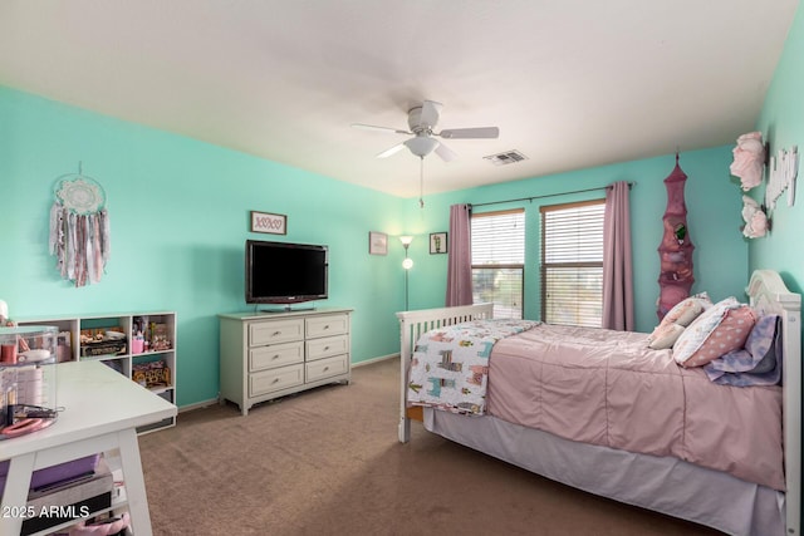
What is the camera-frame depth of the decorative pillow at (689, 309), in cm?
237.0
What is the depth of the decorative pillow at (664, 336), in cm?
219.1
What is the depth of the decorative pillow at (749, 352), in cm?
160.0
